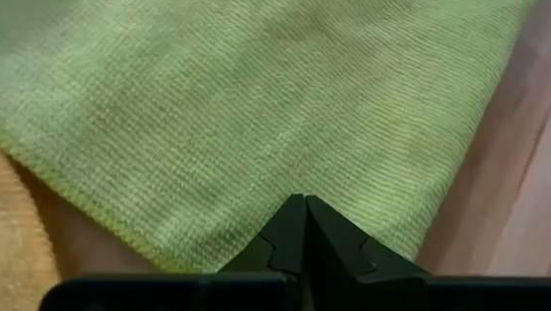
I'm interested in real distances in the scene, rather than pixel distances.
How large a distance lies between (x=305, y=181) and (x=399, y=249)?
3.7cm

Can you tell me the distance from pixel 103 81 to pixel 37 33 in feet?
0.090

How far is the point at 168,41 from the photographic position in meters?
0.111

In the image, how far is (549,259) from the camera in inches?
5.29

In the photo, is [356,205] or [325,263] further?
[356,205]

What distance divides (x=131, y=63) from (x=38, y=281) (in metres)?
0.070

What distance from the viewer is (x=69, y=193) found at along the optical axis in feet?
0.306

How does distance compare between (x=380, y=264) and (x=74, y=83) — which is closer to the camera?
(x=380, y=264)

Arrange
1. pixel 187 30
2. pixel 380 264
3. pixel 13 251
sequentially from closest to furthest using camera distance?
1. pixel 380 264
2. pixel 13 251
3. pixel 187 30

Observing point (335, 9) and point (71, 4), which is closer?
point (71, 4)

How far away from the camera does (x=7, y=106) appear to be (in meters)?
0.095

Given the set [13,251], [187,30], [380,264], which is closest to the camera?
[380,264]

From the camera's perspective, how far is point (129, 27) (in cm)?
10.9

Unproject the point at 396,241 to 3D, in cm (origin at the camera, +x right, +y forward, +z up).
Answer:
(3.9, 10.2, -2.8)

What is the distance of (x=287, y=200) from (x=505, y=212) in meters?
0.102

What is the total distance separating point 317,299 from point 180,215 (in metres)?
0.047

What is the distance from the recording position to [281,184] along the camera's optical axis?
108 millimetres

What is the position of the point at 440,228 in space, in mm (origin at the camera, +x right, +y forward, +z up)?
(65, 124, -29)

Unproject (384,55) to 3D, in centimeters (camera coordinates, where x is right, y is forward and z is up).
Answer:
(4.5, 12.9, 4.0)

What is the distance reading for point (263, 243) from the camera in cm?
7.0

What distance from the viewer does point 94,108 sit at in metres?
0.100

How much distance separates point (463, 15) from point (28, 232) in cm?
18.0

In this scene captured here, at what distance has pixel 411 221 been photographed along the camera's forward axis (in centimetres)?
10.5
